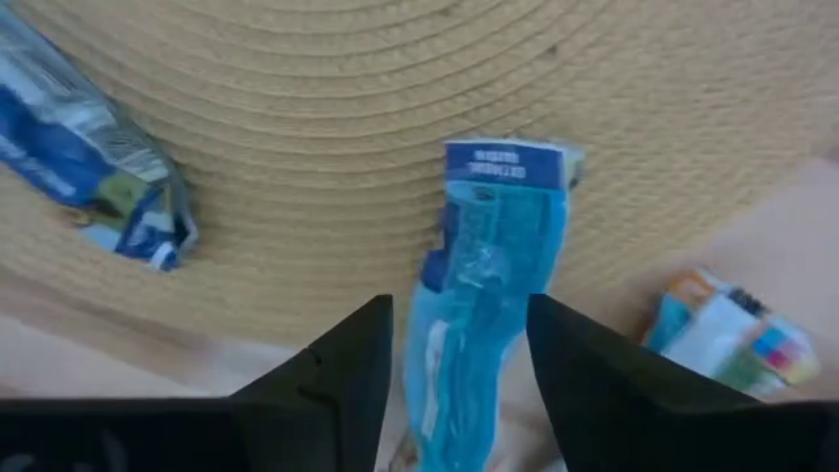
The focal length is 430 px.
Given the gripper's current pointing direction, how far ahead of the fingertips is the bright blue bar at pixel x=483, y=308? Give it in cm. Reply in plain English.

The approach-axis offset between the TCP and the bright blue bar at pixel x=483, y=308 is 1.3 cm.

